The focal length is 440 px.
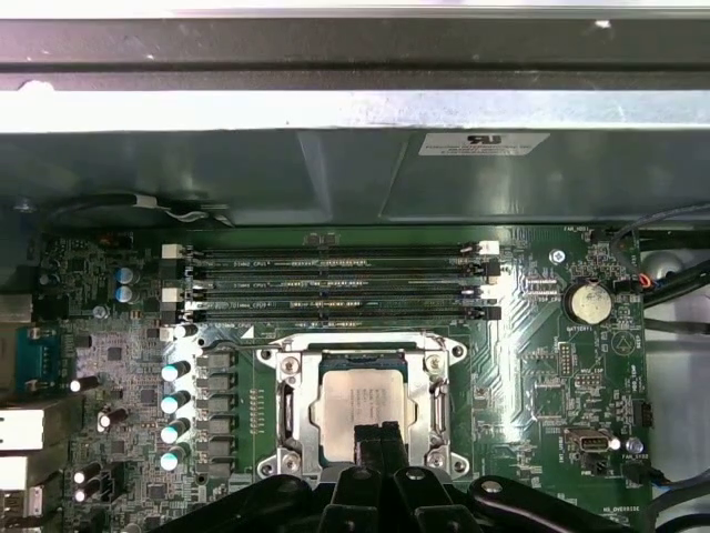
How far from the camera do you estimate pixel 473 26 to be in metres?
0.071

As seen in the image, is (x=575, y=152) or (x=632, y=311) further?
(x=632, y=311)

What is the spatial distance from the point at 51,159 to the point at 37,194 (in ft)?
0.130

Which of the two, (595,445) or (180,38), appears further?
(595,445)

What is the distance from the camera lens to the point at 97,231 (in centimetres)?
21.6

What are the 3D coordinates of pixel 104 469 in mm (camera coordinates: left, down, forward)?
(117, 93, 205)

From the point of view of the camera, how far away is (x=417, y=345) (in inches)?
8.46

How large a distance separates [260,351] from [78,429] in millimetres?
95

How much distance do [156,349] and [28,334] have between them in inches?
2.34

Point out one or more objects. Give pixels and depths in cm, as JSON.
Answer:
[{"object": "green motherboard", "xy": [533, 379], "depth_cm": 21.8}, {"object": "cpu cover", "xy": [297, 412], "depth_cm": 20.9}]

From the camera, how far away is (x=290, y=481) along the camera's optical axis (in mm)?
107

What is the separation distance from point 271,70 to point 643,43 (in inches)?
2.42

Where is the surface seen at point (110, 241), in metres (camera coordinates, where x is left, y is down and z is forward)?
(0.116, -0.014, 0.209)

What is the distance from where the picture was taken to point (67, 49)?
0.071 meters

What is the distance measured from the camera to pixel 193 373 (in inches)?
8.47

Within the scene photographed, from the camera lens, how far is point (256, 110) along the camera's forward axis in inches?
2.84

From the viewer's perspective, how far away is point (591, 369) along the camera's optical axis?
0.219 m

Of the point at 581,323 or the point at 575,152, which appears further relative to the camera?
the point at 581,323
